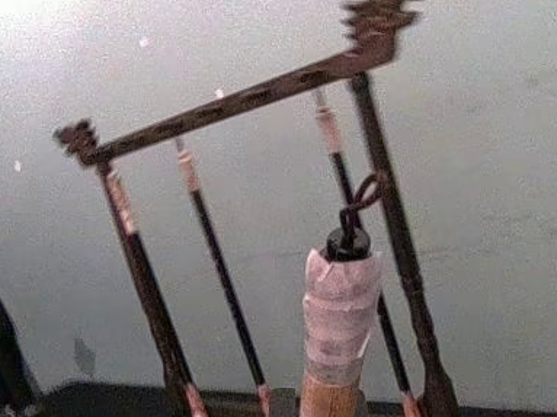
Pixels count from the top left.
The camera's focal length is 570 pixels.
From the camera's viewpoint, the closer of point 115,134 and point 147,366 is point 115,134.
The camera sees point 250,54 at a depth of 56.4 cm.
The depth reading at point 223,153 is 63.0 cm.
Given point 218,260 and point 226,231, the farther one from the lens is point 226,231.
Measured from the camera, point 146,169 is 71.2 cm away.
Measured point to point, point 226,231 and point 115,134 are 19.3 cm apart.
